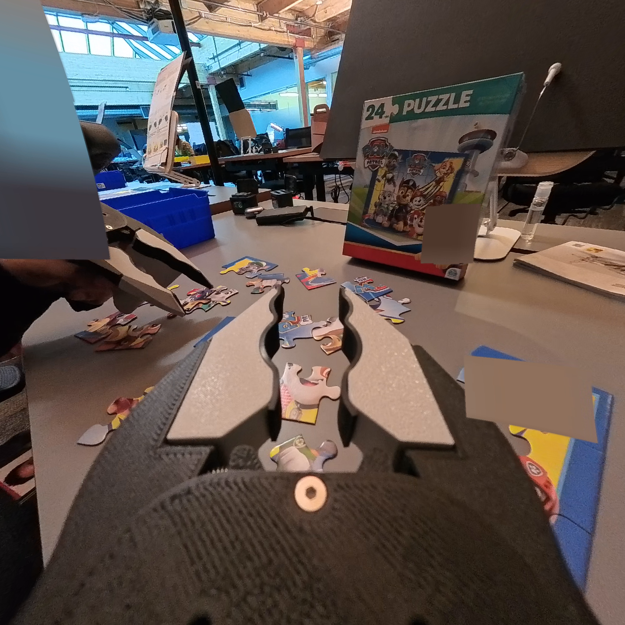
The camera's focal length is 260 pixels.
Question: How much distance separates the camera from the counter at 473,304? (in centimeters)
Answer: Depth: 30.7 cm.

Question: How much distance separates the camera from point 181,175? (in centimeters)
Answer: Depth: 123.6 cm.

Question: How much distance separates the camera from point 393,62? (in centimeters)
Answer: Depth: 40.5 cm.

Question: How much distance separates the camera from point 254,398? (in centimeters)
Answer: Depth: 7.3 cm.

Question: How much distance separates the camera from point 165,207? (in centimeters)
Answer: Depth: 52.6 cm.

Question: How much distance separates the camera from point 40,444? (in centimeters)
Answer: Depth: 20.5 cm.

